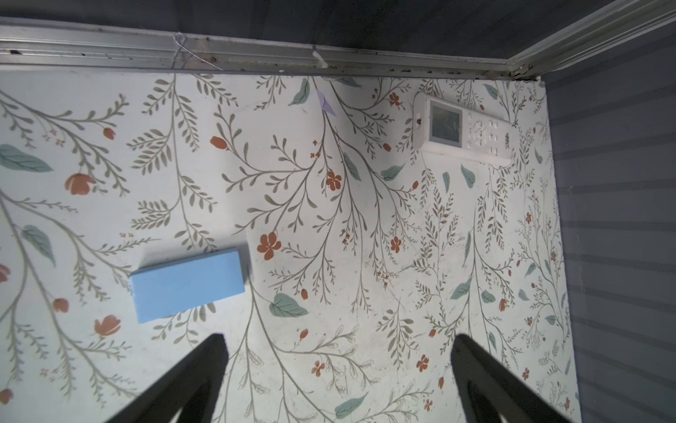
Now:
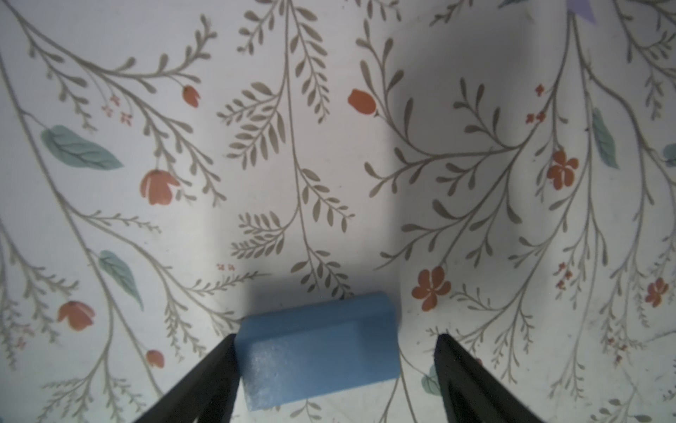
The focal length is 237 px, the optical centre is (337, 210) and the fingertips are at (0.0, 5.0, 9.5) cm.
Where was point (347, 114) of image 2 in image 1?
[210, 148]
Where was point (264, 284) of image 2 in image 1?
[155, 246]
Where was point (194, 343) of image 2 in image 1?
[97, 290]
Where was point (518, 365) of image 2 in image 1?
[329, 292]
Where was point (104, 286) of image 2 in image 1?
[23, 250]
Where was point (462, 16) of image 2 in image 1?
[270, 107]
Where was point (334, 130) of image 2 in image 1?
[202, 156]
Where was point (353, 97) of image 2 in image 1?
[213, 140]
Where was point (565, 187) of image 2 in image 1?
[337, 189]
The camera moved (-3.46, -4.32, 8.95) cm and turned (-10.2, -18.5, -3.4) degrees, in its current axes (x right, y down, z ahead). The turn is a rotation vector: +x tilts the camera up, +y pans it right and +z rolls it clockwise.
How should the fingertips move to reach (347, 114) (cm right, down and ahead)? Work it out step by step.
In image 1: (210, 148)
Lens distortion: small
Corrected for the turn = (210, 148) rotated by (10.2, 18.5, 3.4) degrees = (297, 105)
Parallax in x = 297 − 347 = -50 px
Pixels from centre = 297 − 337 = -40 px
Depth = (focal length × move right − pixels from centre × move ahead) / parallax = (237 × (-3.46) − (-40) × 8.95) / (-50) = (-820.02 − (-358)) / (-50) = -462.02 / (-50) = 9.2 cm
Right of the camera ≈ 0.4 cm
Down from the camera ≈ -3.5 cm
Offset = (right, down, depth) − fingertips = (0.4, -3.5, 9.2) − (0.0, 5.0, 9.5) = (0.4, -8.5, -0.3) cm
Would closing now pinch that exact spot? no
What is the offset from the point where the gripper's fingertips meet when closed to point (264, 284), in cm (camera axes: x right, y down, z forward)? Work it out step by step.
In image 1: (155, 246)
Lens distortion: small
Corrected for the turn = (155, 246) rotated by (10.2, 18.5, 3.4) degrees = (256, 194)
Parallax in y = 194 − 284 = -90 px
Pixels from centre = 194 − 210 = -16 px
Depth = (focal length × move down − pixels from centre × move ahead) / parallax = (237 × (-4.32) − (-16) × 8.95) / (-90) = (-1023.84 − (-143.2)) / (-90) = -880.64 / (-90) = 9.8 cm
Right of the camera ≈ -3.0 cm
Down from the camera ≈ 2.8 cm
Offset = (right, down, depth) − fingertips = (-3.0, 2.8, 9.8) − (0.0, 5.0, 9.5) = (-3.0, -2.2, 0.3) cm
Would closing now pinch that exact spot? no
